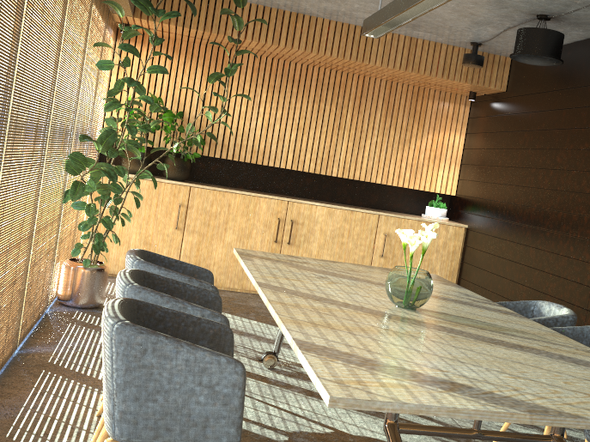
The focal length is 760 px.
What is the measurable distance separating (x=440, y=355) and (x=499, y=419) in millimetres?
773

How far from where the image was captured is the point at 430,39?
925 cm

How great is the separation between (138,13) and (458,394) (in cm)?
704

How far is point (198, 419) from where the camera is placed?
10.8 ft

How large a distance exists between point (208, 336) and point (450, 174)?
24.4 feet

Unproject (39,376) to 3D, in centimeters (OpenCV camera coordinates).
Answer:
(-172, 105, 533)

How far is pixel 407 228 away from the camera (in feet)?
32.9

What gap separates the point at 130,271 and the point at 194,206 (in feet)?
17.0

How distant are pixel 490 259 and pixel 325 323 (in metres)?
5.95

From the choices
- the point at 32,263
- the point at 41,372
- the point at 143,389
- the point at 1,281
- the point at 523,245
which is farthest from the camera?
the point at 523,245

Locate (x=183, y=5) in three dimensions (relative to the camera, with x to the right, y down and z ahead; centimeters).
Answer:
(-128, -248, 880)

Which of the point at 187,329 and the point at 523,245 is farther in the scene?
the point at 523,245

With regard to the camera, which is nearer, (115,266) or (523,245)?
(523,245)

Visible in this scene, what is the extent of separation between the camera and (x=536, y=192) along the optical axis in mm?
8373

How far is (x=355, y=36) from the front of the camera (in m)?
9.15

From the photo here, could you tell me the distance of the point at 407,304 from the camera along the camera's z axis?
456 cm

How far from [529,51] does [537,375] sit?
4.45 meters

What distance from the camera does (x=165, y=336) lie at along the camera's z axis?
3.24m

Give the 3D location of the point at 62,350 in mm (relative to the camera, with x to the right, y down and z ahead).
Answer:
(-1779, 993, 6020)

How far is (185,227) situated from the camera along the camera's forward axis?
9.58 metres

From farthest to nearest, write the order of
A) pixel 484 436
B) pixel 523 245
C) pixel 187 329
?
pixel 523 245 > pixel 187 329 > pixel 484 436

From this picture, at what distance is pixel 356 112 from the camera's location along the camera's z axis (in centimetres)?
1040

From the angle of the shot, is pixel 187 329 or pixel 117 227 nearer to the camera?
pixel 187 329
